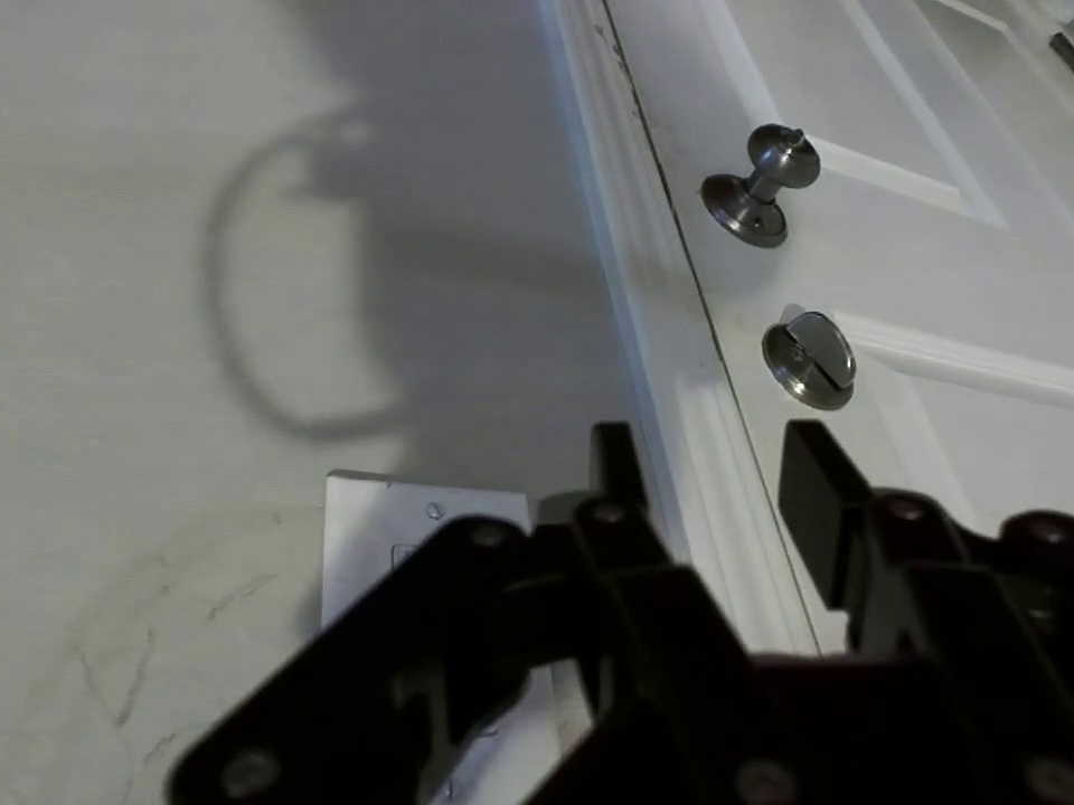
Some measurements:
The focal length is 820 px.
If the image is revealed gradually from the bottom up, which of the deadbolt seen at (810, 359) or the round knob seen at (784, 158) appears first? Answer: the deadbolt
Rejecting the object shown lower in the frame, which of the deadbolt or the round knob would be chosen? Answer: the round knob
